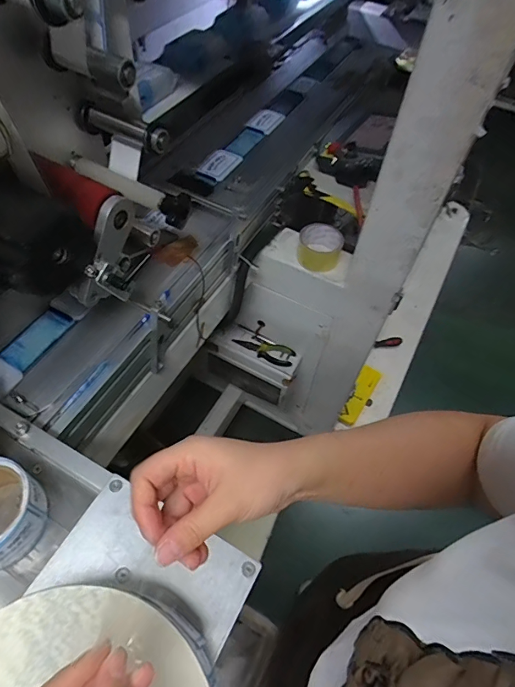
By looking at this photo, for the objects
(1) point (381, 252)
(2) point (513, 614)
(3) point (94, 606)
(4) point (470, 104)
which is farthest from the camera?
(1) point (381, 252)

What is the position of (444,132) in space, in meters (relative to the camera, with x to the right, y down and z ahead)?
(0.233, -0.262, 0.526)

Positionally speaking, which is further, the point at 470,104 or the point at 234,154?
the point at 234,154

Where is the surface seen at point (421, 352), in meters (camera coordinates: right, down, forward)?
(0.616, 0.032, 1.588)

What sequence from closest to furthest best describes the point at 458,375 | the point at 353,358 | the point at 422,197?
the point at 422,197 → the point at 353,358 → the point at 458,375

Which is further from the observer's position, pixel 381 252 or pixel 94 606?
pixel 381 252

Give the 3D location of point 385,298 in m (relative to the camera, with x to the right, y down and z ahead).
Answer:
(0.237, -0.083, 0.781)

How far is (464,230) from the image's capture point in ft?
6.489

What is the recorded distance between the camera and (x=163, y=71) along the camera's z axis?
3.331ft

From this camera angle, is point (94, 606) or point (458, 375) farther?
point (458, 375)

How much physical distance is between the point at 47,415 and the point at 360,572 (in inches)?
20.53

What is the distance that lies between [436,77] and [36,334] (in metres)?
0.605

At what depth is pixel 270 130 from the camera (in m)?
0.914

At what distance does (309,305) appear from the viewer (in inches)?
35.14

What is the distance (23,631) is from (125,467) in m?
0.814

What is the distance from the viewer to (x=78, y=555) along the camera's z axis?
1.329 feet

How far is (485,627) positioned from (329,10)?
6.363 ft

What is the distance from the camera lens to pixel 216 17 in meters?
1.196

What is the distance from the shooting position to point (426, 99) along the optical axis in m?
0.500

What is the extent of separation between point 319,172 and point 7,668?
2.916ft

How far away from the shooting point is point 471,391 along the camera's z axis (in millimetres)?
1577

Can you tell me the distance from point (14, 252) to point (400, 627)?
430mm

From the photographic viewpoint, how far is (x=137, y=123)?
55.2 centimetres
